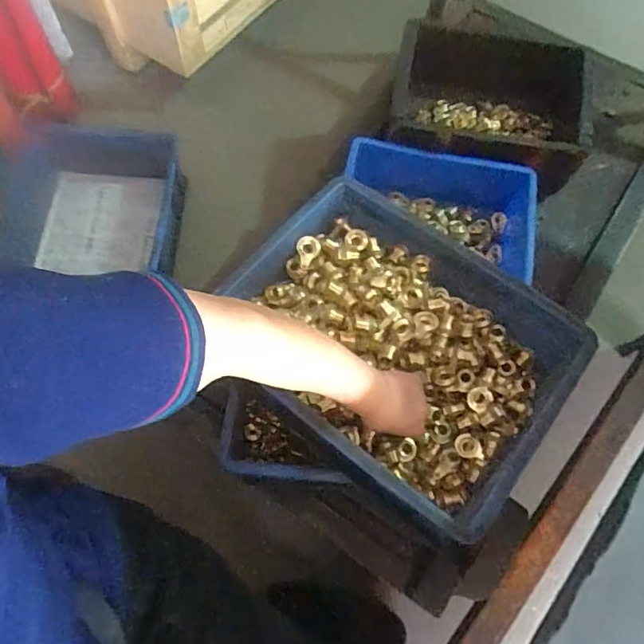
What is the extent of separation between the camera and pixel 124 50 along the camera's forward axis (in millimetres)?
1272

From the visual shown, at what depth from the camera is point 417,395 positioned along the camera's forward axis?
595mm

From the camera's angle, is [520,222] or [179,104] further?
[179,104]

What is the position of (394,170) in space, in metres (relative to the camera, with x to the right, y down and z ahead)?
(0.142, -0.296, 1.011)

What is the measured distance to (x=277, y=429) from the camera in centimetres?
80.6

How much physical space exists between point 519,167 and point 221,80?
809 mm

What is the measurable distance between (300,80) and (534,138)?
2.182 feet

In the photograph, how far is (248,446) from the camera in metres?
0.819

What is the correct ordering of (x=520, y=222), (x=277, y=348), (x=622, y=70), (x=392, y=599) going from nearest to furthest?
(x=277, y=348) < (x=392, y=599) < (x=520, y=222) < (x=622, y=70)

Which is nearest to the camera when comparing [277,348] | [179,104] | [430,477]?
[277,348]

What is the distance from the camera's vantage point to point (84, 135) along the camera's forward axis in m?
1.087

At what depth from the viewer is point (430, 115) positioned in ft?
3.575

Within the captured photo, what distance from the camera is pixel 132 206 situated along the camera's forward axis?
1186mm

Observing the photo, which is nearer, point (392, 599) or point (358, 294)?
point (358, 294)

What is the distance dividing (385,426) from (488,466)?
157 millimetres

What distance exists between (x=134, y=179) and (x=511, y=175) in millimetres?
793

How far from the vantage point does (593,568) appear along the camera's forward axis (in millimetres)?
369

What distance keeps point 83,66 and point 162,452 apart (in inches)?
43.22

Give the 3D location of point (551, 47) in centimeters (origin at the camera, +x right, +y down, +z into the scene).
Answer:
(46.7, -55.8, 105.4)

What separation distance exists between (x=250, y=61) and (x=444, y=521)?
49.53 inches

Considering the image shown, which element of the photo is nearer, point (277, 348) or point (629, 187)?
point (277, 348)

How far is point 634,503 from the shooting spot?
1.259 feet

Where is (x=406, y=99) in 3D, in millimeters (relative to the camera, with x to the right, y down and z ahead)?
(182, -483, 1125)
